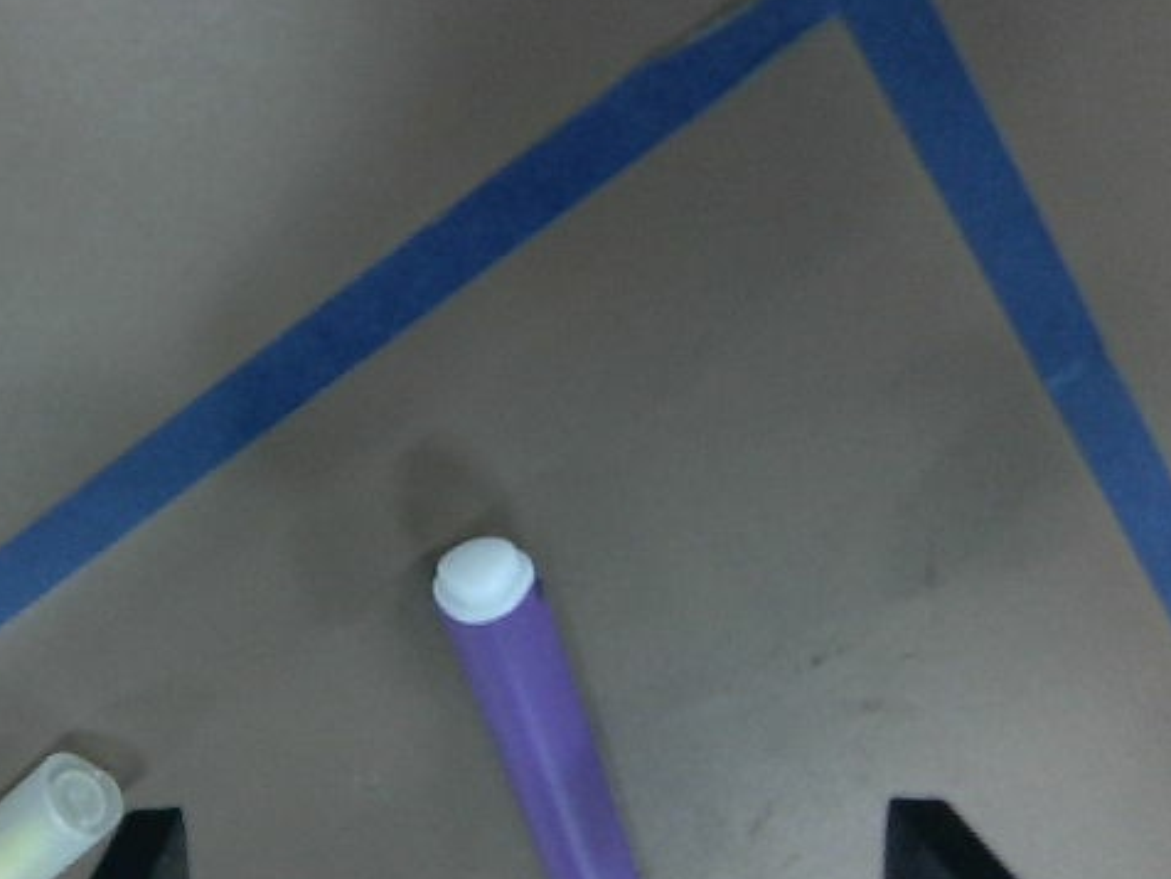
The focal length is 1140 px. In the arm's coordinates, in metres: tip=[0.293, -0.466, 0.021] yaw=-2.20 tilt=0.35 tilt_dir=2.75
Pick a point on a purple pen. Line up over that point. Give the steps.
Purple pen: at (485, 587)
Spot straight below the gripper: (509, 734)
Offset right in the picture ≈ -0.004 m
Offset up in the picture ≈ 0.029 m
Picture right, in the arm's axes = (cos(yaw), sin(yaw)) = (cos(-2.20), sin(-2.20)) = (-0.589, -0.808)
Picture up, in the arm's axes = (-sin(yaw), cos(yaw)) = (0.808, -0.589)
Move = offset right × picture right + offset up × picture up = -0.004 × (-0.589, -0.808) + 0.029 × (0.808, -0.589) = (0.026, -0.014) m
Target = tip + move = (0.293, -0.466) + (0.026, -0.014) = (0.319, -0.480) m
Length of the move = √(0.026² + (-0.014)²) = 0.030 m
Lined up already (within 0.02 m)? 0.030 ≥ 0.02, so no
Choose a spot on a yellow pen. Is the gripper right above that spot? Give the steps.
Yellow pen: at (57, 813)
Spot straight below the gripper: (509, 734)
Offset right in the picture ≈ -0.071 m
Offset up in the picture ≈ -0.008 m
Picture right, in the arm's axes = (cos(yaw), sin(yaw)) = (cos(-2.20), sin(-2.20)) = (-0.589, -0.808)
Picture up, in the arm's axes = (-sin(yaw), cos(yaw)) = (0.808, -0.589)
Move = offset right × picture right + offset up × picture up = -0.071 × (-0.589, -0.808) + (-0.008) × (0.808, -0.589) = (0.035, 0.062) m
Target = tip + move = (0.293, -0.466) + (0.035, 0.062) = (0.328, -0.404) m
Length of the move = √(0.035² + 0.062²) = 0.071 m
Lined up (within 0.02 m)? 0.071 ≥ 0.02, so no
